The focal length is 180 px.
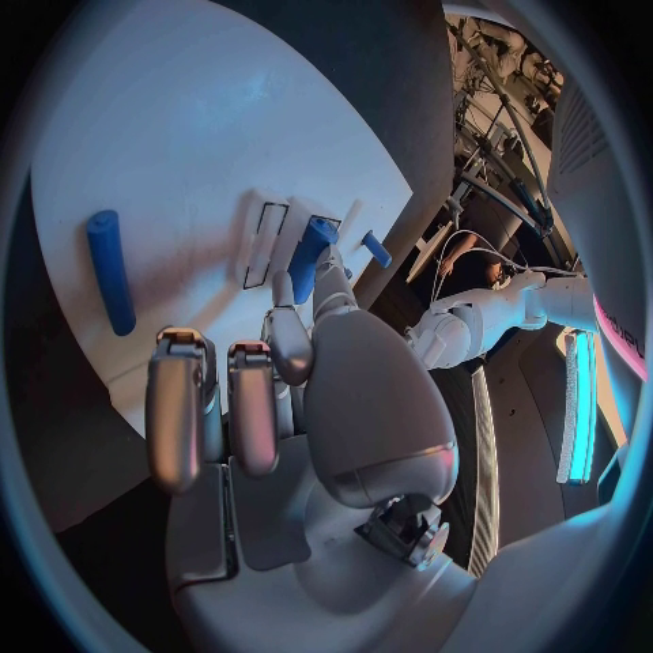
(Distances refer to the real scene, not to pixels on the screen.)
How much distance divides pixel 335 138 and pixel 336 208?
2.28 inches

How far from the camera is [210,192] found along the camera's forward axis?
0.074 meters

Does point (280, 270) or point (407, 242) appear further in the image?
point (407, 242)

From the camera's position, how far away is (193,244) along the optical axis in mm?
85

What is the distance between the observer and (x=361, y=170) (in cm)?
14.5

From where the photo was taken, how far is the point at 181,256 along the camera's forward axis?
0.272 ft

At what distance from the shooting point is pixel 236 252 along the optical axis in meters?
0.112

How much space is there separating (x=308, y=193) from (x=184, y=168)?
3.41 inches

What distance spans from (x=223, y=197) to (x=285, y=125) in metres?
0.047

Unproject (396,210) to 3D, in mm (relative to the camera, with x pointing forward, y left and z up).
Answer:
(263, -123, 150)

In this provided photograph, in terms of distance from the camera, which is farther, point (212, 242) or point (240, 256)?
point (240, 256)

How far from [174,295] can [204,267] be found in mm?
25

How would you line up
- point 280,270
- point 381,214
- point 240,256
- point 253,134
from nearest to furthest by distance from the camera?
point 253,134 < point 240,256 < point 280,270 < point 381,214

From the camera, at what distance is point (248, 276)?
12.2 centimetres

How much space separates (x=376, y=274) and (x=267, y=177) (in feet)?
1.323

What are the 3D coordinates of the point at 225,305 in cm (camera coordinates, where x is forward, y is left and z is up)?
(13.7, 7.8, 1.3)

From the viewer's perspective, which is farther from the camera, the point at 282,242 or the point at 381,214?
the point at 381,214

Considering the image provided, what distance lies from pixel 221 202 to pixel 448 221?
1749 mm

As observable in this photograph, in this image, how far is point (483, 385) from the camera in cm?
225.7

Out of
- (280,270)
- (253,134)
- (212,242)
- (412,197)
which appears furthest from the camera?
(412,197)

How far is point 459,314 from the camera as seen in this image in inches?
11.63

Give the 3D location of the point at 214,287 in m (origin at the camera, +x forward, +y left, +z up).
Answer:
(0.117, 0.076, 0.021)

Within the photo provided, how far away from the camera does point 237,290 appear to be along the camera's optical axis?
137 mm
